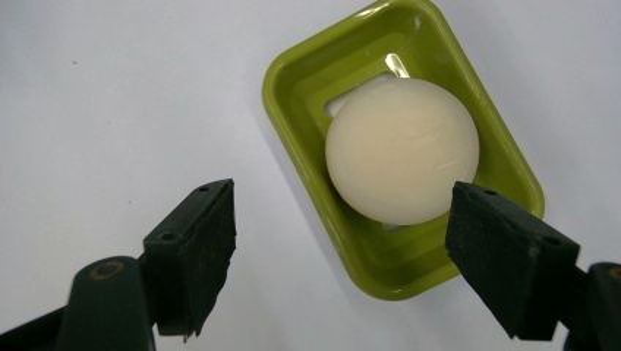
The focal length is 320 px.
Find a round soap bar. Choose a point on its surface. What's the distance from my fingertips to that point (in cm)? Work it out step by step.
Where the fingertips would meet: pixel (335, 193), depth: about 11.2 cm
Round soap bar: pixel (402, 160), depth: about 13.3 cm
Forward = object depth - fingertip depth = 13.3 - 11.2 = 2.1 cm
Right of the fingertips: about 3.0 cm
Down from the fingertips: about -1.3 cm
Total distance = sqrt(forward^2 + right^2 + down^2) = sqrt(2.1^2 + 3.0^2 + (-1.3)^2) = 3.9 cm
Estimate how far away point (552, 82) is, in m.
0.170
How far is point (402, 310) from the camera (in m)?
0.174
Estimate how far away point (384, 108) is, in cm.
13.5
